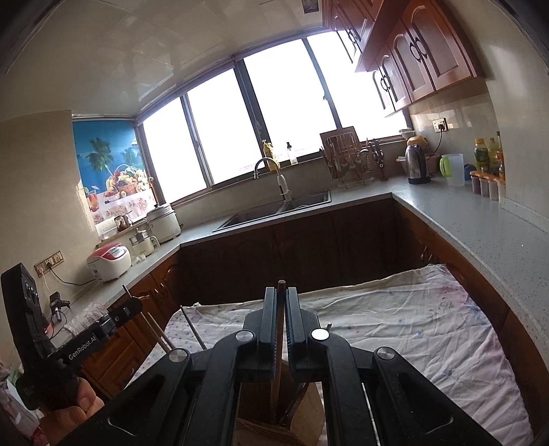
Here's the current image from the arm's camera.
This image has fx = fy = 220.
The point at (182, 134) — depth? -> 6 feet
is the point at (127, 331) behind the point at (366, 77) depth-wise -> No
At what distance from the camera does the point at (237, 201) appear? -> 6 feet
Quick one: depth of the point at (126, 149)? -> 6 feet
which of the point at (407, 277) and the point at (168, 334) does the camera see from farther away -> The point at (168, 334)
Not the pixel distance, the real one: how far is the point at (168, 334) from the point at (407, 277)? -> 2 feet
